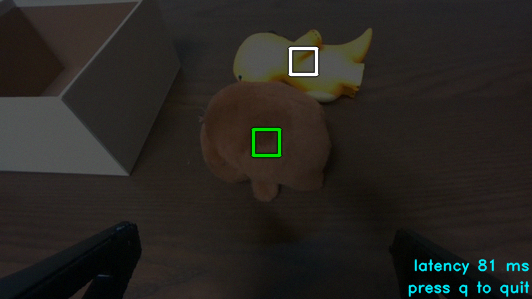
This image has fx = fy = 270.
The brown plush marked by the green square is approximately 10 cm in width.
